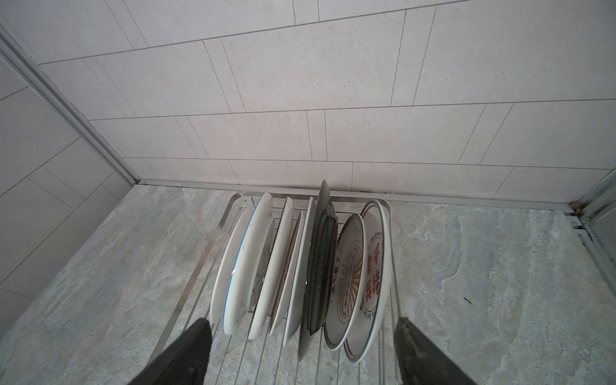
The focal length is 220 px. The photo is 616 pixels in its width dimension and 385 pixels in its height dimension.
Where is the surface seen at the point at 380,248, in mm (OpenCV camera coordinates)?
(92, 43, 238)

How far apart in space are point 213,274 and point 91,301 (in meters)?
0.28

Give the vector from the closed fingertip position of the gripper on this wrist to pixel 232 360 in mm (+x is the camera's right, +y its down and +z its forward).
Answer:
(-107, 192, 273)

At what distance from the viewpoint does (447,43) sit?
31.6 centimetres

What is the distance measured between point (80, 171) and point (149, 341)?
529mm

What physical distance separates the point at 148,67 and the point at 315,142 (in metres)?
0.38

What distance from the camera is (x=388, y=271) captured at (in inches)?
8.32

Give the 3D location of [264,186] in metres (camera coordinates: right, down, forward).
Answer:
(-0.094, -0.056, 0.627)

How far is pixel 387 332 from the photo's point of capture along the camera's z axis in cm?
35.5

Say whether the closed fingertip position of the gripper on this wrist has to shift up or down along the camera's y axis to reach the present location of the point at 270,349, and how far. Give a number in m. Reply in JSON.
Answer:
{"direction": "down", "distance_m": 0.174}

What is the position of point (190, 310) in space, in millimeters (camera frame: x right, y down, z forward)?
(-211, 191, 432)

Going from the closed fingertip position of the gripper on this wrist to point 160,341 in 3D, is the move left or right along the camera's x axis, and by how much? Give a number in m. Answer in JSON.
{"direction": "left", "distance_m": 0.249}

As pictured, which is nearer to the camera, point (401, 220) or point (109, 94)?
point (401, 220)

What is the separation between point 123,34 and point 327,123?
42.2 cm

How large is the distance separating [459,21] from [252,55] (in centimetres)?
31.7

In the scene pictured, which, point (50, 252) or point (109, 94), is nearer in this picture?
point (109, 94)

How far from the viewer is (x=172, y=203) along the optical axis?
629 mm

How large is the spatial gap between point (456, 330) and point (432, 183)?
28.9 centimetres

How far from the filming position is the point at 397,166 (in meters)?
0.49

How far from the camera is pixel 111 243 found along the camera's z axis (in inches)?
22.68

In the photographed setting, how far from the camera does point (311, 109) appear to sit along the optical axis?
440mm

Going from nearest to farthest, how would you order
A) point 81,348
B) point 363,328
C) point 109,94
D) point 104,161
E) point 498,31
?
point 363,328
point 498,31
point 81,348
point 109,94
point 104,161

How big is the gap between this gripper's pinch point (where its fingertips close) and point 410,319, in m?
0.35

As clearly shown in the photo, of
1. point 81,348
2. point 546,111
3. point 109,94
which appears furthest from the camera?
point 109,94

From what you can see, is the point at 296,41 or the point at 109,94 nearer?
the point at 296,41

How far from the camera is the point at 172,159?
2.141ft

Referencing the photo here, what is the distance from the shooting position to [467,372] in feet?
1.02
